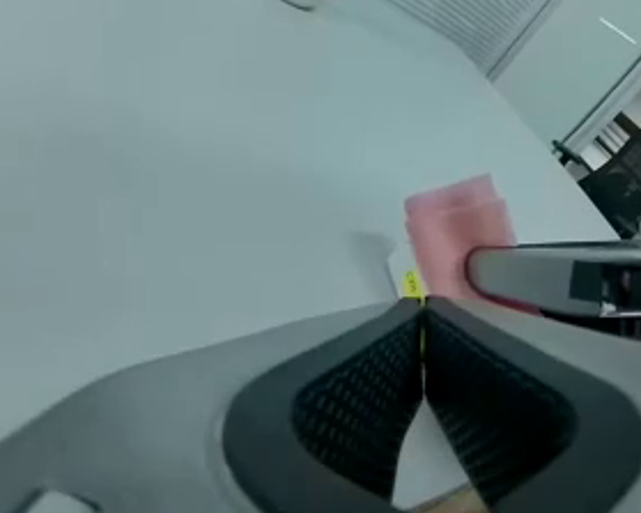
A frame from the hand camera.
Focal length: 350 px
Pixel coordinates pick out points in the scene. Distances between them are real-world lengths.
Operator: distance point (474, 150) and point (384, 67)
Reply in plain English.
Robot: Estimated: 8 inches.
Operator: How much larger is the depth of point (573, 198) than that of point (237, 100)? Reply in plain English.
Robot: The gap is 10 inches.
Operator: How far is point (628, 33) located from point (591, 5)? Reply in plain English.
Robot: Close to 16 inches.
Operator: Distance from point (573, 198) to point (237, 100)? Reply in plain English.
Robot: I get 24 inches.
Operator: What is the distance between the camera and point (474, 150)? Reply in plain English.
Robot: Point (474, 150) sits about 17 inches away.
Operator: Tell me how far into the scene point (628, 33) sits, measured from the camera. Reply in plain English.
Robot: 42 inches or so.
